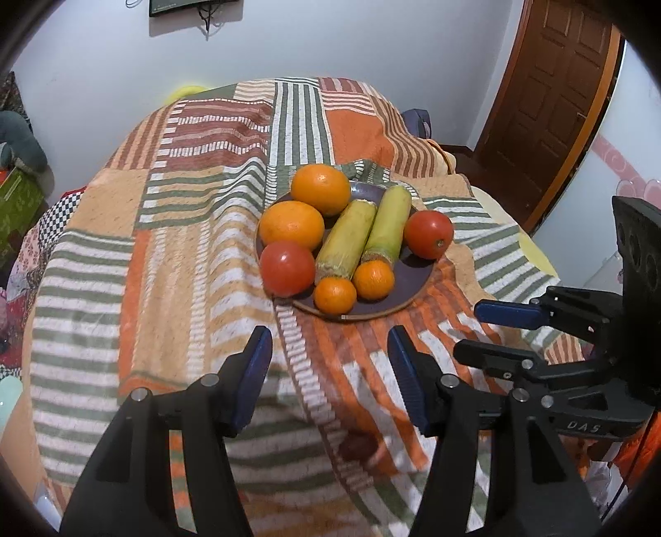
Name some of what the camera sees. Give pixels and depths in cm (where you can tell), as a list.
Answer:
- striped patchwork blanket (186, 248): 25.8 cm
- dark plate (407, 289): 23.3 cm
- brown door (554, 95)

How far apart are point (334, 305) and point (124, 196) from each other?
323 millimetres

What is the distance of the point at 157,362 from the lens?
16.4 centimetres

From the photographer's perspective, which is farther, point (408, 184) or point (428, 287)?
point (408, 184)

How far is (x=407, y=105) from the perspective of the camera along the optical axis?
1.359m

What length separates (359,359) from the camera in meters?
0.196

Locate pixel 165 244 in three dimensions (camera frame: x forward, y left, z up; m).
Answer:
(0.255, 0.198, 0.026)

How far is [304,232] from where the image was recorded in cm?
23.2

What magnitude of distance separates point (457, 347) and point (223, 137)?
1.313 feet

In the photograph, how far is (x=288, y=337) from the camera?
0.201 meters

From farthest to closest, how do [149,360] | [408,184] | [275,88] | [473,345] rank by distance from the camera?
1. [275,88]
2. [408,184]
3. [149,360]
4. [473,345]

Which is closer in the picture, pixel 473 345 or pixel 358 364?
pixel 473 345

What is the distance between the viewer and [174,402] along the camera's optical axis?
64 millimetres

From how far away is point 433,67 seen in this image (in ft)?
3.787

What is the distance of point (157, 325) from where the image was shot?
7.40 inches

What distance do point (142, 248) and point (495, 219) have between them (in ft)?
1.691

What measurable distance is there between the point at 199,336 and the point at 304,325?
9.7 centimetres

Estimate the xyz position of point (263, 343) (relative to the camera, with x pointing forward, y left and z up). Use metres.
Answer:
(0.108, 0.031, -0.035)
